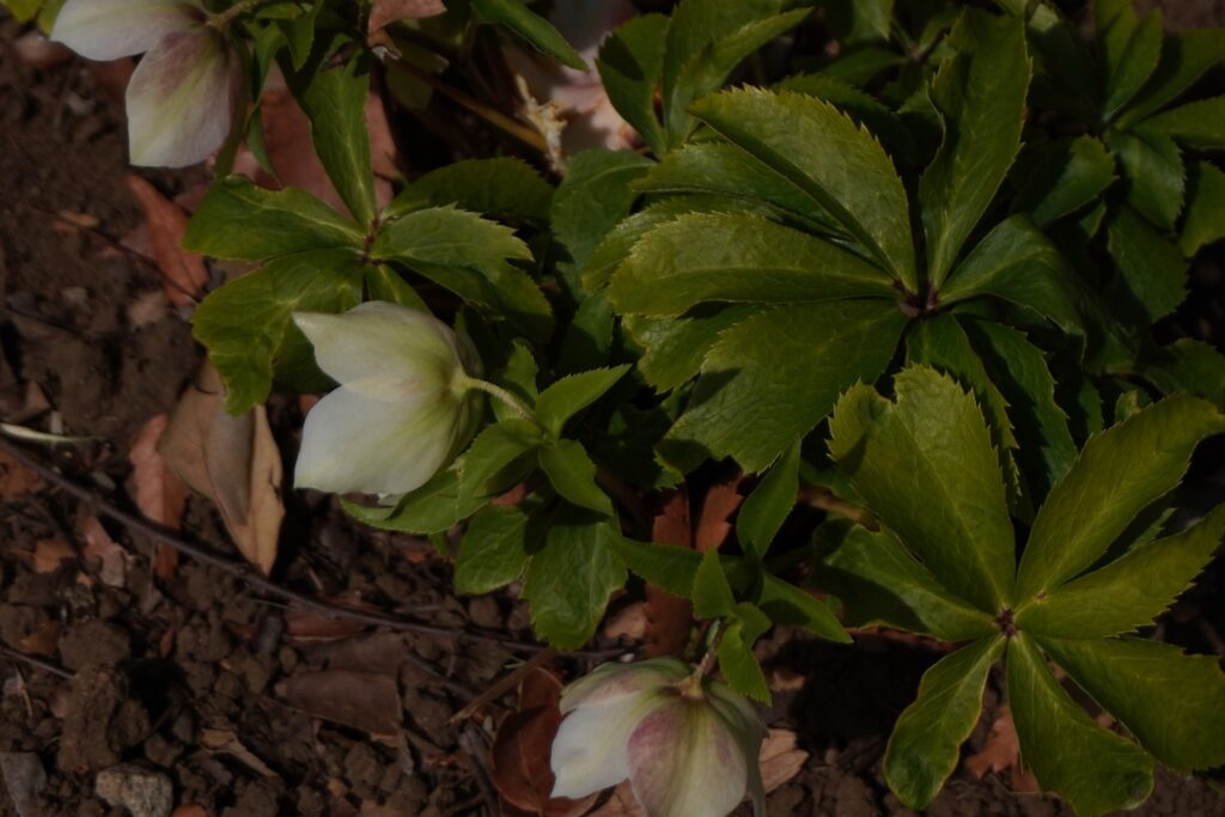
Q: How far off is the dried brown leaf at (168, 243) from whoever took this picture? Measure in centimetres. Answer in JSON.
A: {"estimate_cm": 83.4}
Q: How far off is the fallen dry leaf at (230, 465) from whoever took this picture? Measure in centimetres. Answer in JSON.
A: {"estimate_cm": 78.5}
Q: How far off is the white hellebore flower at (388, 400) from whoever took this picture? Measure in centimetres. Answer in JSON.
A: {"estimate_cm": 54.7}
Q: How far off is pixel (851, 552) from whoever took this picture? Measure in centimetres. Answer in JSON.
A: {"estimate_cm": 61.9}
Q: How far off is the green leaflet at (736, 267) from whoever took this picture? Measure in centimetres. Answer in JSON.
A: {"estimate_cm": 61.3}
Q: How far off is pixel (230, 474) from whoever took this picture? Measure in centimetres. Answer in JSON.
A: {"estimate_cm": 78.4}
